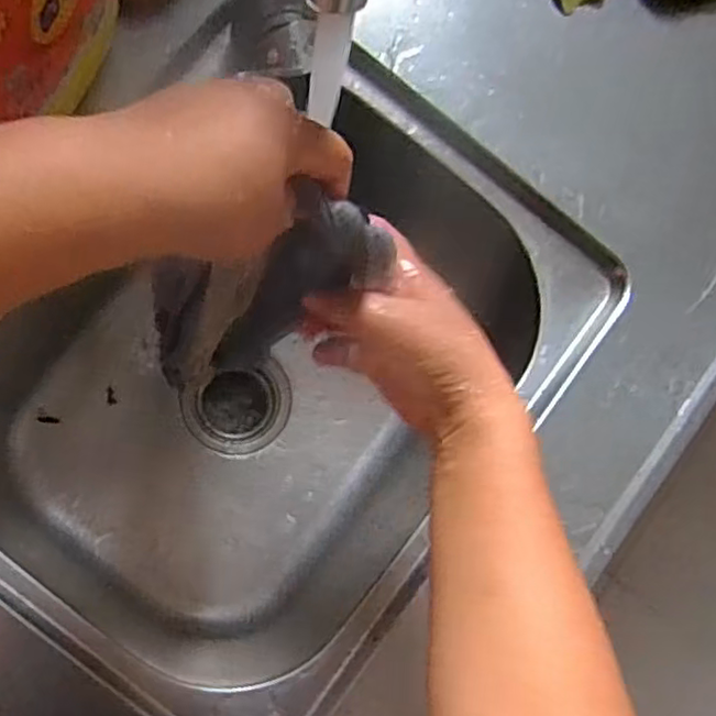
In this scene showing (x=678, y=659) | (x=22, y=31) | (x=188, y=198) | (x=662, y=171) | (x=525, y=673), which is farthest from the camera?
(x=678, y=659)

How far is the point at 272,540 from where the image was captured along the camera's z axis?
629mm

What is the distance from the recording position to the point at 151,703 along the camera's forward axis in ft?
1.382

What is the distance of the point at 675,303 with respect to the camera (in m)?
0.576

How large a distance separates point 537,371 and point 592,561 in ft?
0.479

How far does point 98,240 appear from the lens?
0.674 feet

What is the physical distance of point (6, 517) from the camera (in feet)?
1.744

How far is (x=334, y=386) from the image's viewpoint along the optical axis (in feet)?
2.220

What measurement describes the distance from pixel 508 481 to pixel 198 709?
0.867 ft

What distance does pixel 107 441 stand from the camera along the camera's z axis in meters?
0.605

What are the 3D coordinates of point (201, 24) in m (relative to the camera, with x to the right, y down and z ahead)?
(-0.119, -0.244, 0.521)

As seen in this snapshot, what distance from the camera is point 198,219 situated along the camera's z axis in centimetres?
23.3

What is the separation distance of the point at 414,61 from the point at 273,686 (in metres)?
0.473

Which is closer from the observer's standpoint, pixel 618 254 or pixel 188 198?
pixel 188 198

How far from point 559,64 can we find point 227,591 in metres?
0.516

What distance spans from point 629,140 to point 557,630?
42.9 cm

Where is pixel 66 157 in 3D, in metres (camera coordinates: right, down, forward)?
(-0.085, -0.058, 0.194)

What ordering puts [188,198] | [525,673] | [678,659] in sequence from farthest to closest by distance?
[678,659]
[525,673]
[188,198]

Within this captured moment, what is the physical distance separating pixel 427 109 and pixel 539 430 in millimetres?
258

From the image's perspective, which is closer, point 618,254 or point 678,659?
point 618,254

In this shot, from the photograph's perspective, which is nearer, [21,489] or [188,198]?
[188,198]

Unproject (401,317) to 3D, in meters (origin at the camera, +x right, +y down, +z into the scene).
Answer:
(0.020, -0.019, 0.358)

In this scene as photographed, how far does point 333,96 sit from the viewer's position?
0.300 meters
